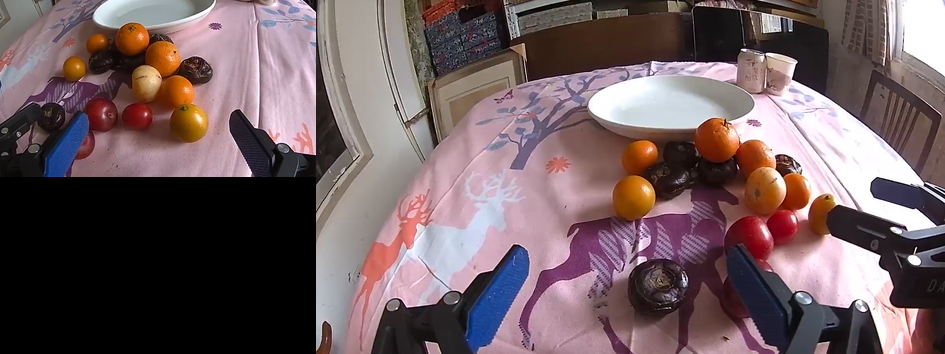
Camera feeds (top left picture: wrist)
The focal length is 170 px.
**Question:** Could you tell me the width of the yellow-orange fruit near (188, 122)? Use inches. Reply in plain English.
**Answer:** In reality, the yellow-orange fruit near (188, 122) is 1.4 in wide.

